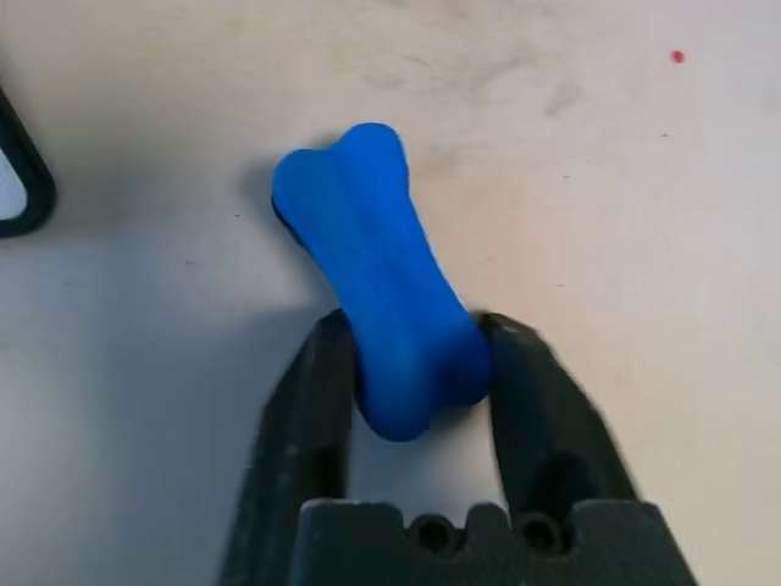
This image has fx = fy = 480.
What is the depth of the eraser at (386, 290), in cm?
11.8
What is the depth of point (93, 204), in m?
0.13
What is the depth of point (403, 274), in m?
0.12
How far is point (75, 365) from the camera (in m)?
0.13
